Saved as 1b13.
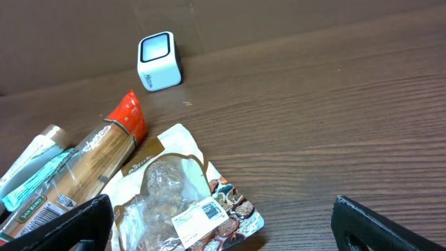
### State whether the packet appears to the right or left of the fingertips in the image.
Left.

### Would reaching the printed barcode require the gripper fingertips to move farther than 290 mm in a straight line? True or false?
False.

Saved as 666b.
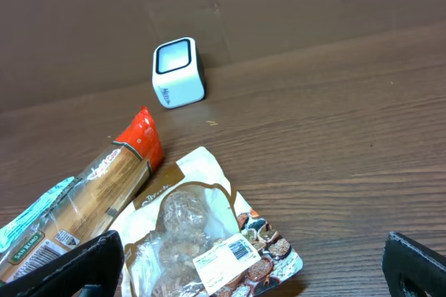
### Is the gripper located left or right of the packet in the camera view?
Right.

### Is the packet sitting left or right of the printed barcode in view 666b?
Right.

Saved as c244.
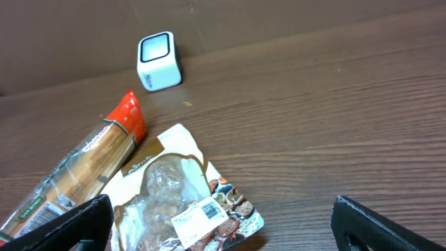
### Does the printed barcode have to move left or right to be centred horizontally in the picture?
Right.

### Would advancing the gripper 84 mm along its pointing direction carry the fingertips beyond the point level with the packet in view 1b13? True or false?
False.

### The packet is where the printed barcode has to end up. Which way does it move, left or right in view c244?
Right.

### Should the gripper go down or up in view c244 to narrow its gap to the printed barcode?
Down.

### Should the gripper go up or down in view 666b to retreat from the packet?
Up.

